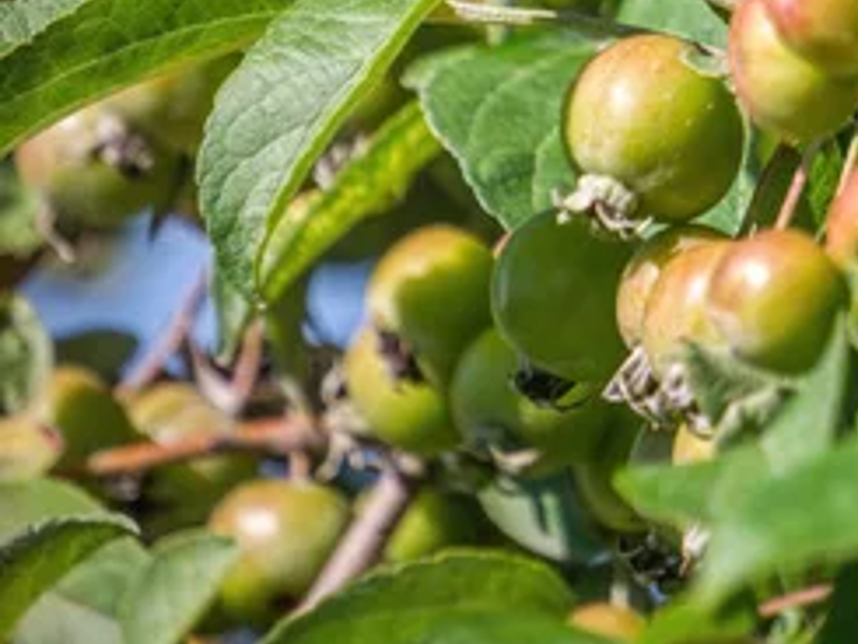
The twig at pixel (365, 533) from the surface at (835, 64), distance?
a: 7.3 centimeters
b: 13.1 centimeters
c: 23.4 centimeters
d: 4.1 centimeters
c

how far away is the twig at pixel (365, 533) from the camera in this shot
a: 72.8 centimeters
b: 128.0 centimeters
a

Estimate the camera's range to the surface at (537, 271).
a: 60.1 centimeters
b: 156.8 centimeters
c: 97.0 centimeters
a

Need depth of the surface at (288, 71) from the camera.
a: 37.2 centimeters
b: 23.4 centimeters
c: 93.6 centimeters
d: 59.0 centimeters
d

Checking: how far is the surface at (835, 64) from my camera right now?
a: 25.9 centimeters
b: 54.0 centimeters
b

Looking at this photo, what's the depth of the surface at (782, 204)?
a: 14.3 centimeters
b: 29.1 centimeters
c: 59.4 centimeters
c

